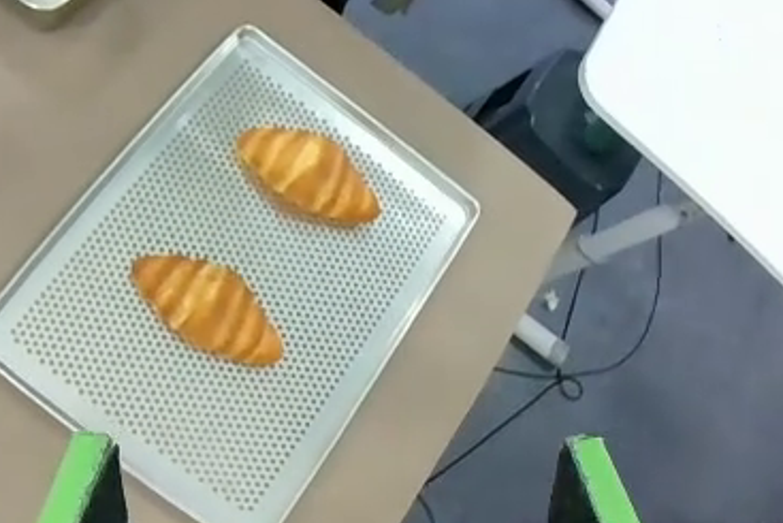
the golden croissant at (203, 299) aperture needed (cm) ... 7.0
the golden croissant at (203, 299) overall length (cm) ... 12.8
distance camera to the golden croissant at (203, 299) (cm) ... 62.5
